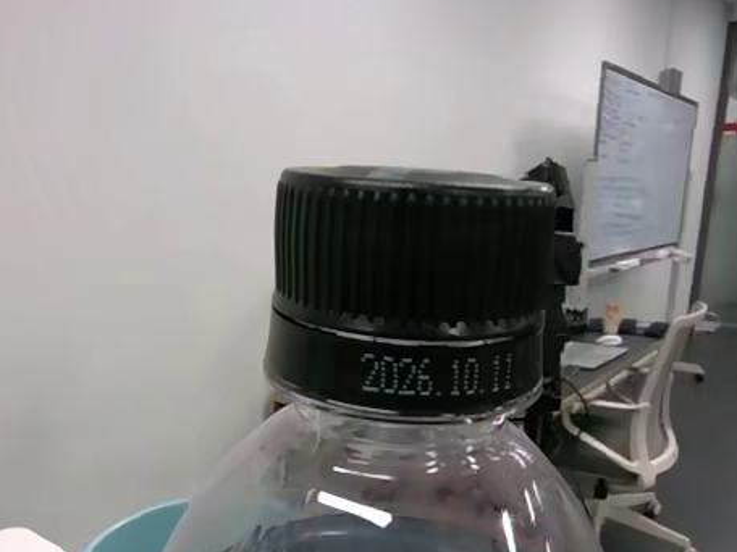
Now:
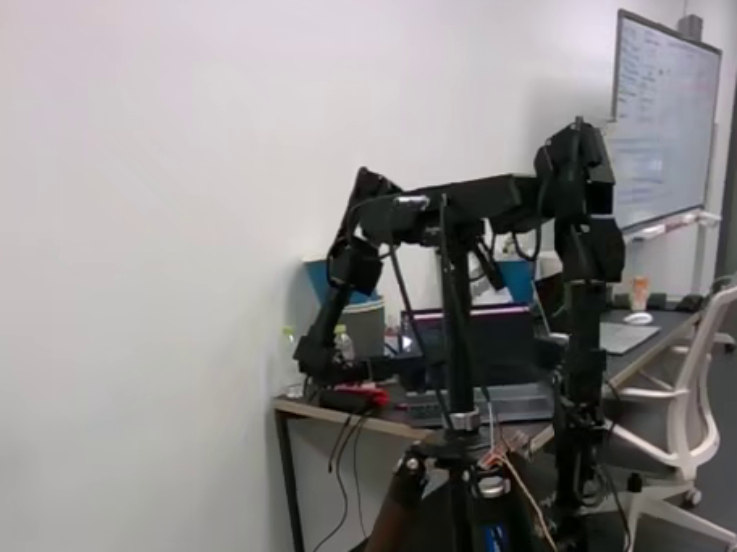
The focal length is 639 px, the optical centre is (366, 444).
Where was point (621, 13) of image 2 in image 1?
[605, 64]
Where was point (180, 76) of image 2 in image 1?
[210, 97]
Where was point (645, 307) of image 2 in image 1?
[617, 330]
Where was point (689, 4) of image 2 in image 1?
[670, 58]
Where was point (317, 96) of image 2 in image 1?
[329, 121]
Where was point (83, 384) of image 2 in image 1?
[107, 365]
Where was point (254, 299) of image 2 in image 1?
[262, 300]
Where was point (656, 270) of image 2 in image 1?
[631, 299]
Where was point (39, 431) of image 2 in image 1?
[67, 404]
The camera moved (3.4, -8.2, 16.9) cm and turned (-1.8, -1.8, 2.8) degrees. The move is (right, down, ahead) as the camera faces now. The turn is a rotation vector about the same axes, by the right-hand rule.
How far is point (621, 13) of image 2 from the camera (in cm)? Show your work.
Same point in image 1: (605, 64)
Lens distortion: too large to triangulate
Estimated depth ≈ 259.8 cm
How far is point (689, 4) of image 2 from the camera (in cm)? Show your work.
Same point in image 1: (670, 58)
Lens distortion: too large to triangulate
Estimated depth ≈ 397.0 cm
